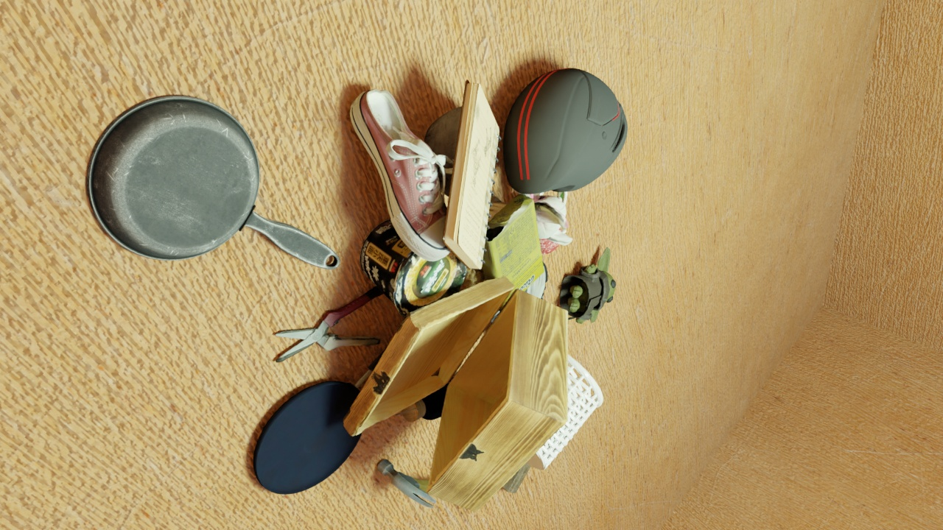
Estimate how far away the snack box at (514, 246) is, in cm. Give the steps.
Edge pixels: (526, 195), (513, 285)
True size across the view ≈ 15.2 cm
Size in pixels = √((526 - 513)² + (285 - 195)²) = 91 px
Focal length ≈ 680 px
Depth = focal length × true size / size in pixels = 680 × 15.2 / 91 = 113.6 cm
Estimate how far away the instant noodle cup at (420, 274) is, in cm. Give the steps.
Edge pixels: (366, 237), (461, 288)
True size across the view ≈ 16.0 cm
Size in pixels = √((461 - 366)² + (288 - 237)²) = 108 px
Depth = focal length × true size / size in pixels = 680 × 16.0 / 108 = 100.7 cm
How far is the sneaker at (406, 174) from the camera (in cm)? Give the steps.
Edge pixels: (375, 90), (443, 258)
True size across the view ≈ 23.6 cm
Size in pixels = √((443 - 375)² + (258 - 90)²) = 181 px
Depth = focal length × true size / size in pixels = 680 × 23.6 / 181 = 88.7 cm
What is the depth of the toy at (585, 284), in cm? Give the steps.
Edge pixels: (608, 248), (579, 323)
True size across the view ≈ 17.4 cm
Size in pixels = √((608 - 579)² + (323 - 248)²) = 80 px
Depth = focal length × true size / size in pixels = 680 × 17.4 / 80 = 147.9 cm
